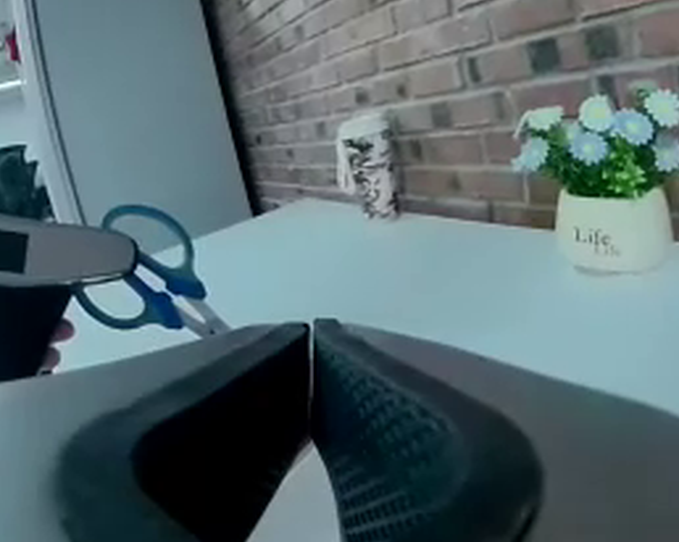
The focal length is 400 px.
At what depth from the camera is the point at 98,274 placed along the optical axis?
19.0cm

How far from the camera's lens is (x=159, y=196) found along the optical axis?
1043 millimetres

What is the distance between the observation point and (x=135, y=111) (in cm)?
94.0

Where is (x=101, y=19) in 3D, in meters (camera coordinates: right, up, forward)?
(-0.651, 0.631, 0.808)

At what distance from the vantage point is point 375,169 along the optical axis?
25.53 inches

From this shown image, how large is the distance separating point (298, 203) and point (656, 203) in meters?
0.752

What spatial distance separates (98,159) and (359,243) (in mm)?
756

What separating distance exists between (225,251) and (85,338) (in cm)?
30.8

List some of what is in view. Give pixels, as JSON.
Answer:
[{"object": "scissors", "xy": [151, 272]}]

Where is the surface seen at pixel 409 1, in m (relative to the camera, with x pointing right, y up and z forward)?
(0.118, 0.411, 0.519)

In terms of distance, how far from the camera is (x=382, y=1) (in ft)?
1.820

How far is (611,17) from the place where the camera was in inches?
13.13

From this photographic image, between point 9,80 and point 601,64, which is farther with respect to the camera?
point 9,80

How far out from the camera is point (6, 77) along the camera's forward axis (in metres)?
2.682

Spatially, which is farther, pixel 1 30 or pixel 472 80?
pixel 1 30

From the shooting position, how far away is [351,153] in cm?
65.6

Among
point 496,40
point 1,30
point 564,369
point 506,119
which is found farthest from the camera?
point 1,30

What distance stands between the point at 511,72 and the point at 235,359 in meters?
0.525
